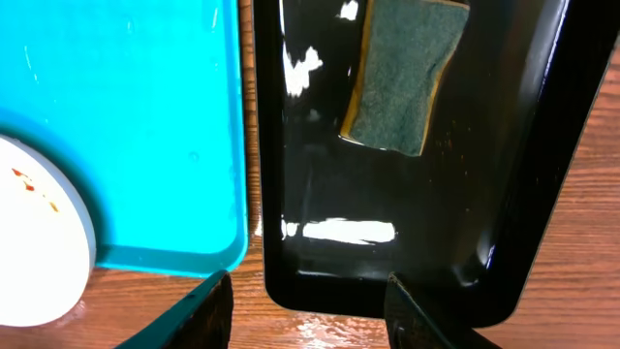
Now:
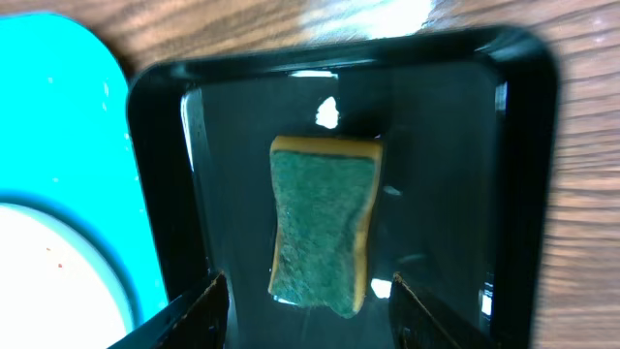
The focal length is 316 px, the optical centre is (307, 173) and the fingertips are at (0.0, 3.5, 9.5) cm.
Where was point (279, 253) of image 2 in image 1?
[359, 101]
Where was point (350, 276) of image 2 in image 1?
[424, 120]
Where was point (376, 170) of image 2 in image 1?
[466, 19]
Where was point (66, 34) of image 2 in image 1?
out of view
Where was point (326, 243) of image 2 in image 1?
[409, 88]
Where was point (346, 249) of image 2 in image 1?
[425, 94]
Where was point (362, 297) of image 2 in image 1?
[424, 144]
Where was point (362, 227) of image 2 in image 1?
[439, 78]
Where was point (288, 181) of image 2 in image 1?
[386, 26]
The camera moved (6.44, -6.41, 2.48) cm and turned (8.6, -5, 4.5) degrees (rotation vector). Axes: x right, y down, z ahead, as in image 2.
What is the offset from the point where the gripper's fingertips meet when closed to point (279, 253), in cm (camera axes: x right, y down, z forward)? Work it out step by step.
In image 1: (359, 101)
Lens distortion: small
Corrected for the turn = (359, 101) rotated by (-8.6, 5, -4.5) degrees = (382, 144)
Disparity in y = 144 - 253 = -109 px
Pixels from centre = 144 - 173 = -29 px
Depth = (focal length * move down - pixels from centre * move ahead) / disparity = (316 * (-6.41) - (-29) * 2.48) / (-109) = (-2025.56 - (-71.92)) / (-109) = -1953.64 / (-109) = 17.9 cm
Right of the camera = (x - centre x) * depth / focal length = (279 - 307) * 17.9 / 316 = -1.6 cm
Down from the camera = (y - centre y) * depth / focal length = (253 - 173) * 17.9 / 316 = 4.5 cm
Offset = (right, down, depth) - fingertips = (-1.6, 4.5, 17.9) - (0.0, 3.5, 9.5) = (-1.6, 1.0, 8.4) cm
Is that point where the fingertips would close? no
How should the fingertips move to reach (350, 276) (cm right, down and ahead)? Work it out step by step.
In image 1: (424, 120)
Lens distortion: small
Corrected for the turn = (424, 120) rotated by (-8.6, 5, -4.5) degrees = (451, 157)
Disparity in y = 157 - 276 = -119 px
Pixels from centre = 157 - 173 = -16 px
Depth = (focal length * move down - pixels from centre * move ahead) / disparity = (316 * (-6.41) - (-16) * 2.48) / (-119) = (-2025.56 - (-39.68)) / (-119) = -1985.88 / (-119) = 16.7 cm
Right of the camera = (x - centre x) * depth / focal length = (350 - 307) * 16.7 / 316 = 2.3 cm
Down from the camera = (y - centre y) * depth / focal length = (276 - 173) * 16.7 / 316 = 5.4 cm
Offset = (right, down, depth) - fingertips = (2.3, 5.4, 16.7) - (0.0, 3.5, 9.5) = (2.3, 1.9, 7.2) cm
Is that point where the fingertips would close? no
